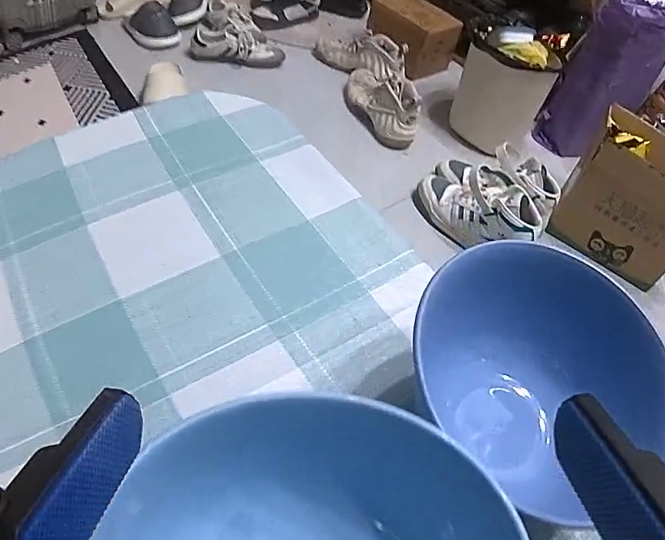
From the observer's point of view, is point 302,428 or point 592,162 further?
point 592,162

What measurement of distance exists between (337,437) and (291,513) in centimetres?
6.4

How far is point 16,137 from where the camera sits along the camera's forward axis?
1.220 meters

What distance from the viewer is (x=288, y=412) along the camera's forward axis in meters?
0.239

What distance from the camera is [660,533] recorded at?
0.185 ft

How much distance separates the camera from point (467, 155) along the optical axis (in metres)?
1.448

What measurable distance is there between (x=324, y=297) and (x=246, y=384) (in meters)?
0.103

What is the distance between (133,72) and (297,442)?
5.209 ft

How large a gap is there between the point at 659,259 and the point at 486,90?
727mm

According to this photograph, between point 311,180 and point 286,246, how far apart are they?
95 millimetres

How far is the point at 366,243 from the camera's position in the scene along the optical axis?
46.0 cm

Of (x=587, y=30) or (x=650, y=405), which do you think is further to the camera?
(x=587, y=30)

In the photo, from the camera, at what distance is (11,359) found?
13.16 inches

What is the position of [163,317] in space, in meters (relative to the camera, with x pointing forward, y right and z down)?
(0.383, -0.138, 0.039)

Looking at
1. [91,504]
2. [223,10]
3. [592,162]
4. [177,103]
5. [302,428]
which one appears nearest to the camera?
[91,504]

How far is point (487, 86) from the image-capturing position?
4.474 feet

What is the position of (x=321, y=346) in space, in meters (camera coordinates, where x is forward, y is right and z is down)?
(0.387, -0.009, 0.060)

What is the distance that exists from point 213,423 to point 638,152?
1371 millimetres

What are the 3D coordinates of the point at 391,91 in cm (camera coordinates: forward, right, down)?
(140.7, 17.8, -53.6)

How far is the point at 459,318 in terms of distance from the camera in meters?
0.366

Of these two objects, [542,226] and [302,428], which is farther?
[542,226]

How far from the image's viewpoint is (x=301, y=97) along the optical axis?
4.880ft

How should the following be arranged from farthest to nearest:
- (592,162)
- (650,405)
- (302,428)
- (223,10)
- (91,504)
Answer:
(223,10)
(592,162)
(650,405)
(302,428)
(91,504)
